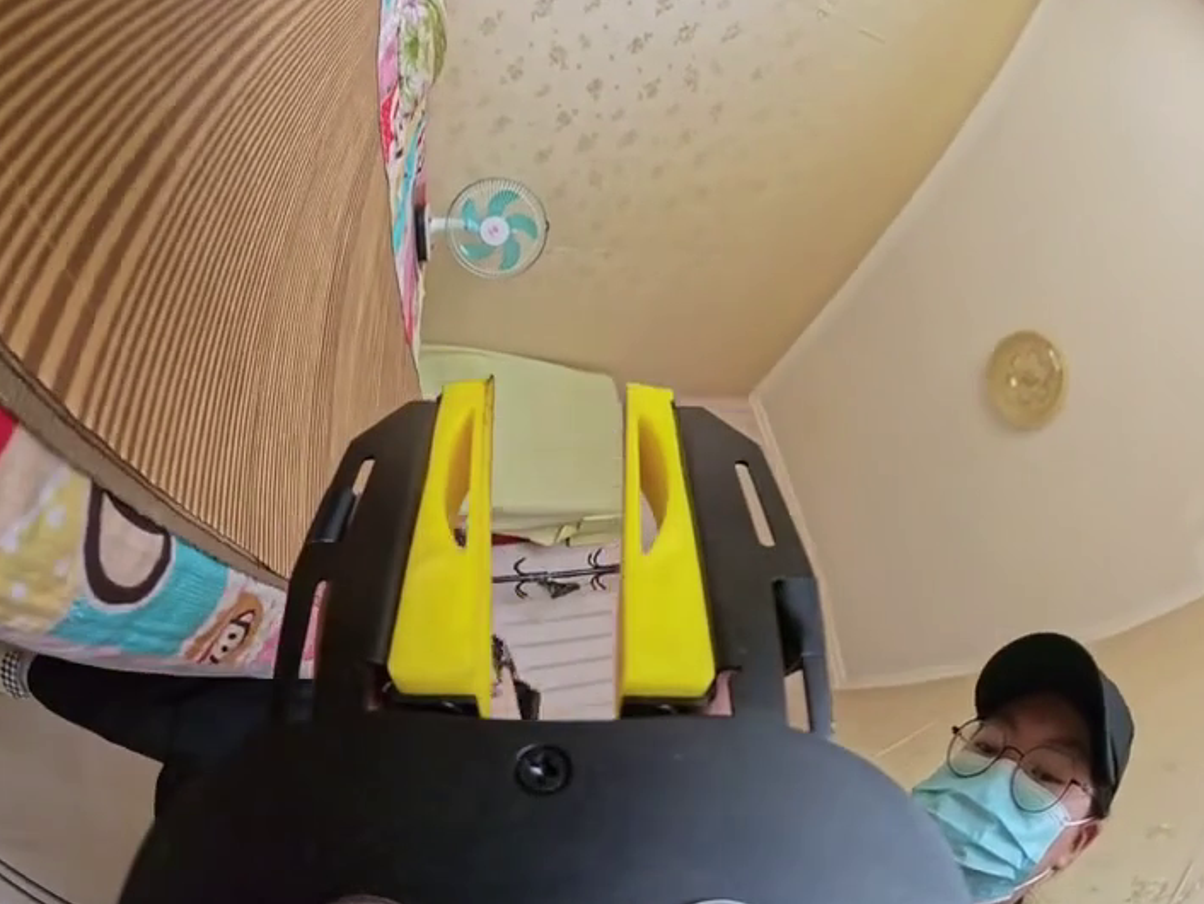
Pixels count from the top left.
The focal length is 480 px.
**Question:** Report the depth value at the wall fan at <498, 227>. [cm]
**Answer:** 173.1

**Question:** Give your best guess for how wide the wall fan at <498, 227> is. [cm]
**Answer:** 38.0

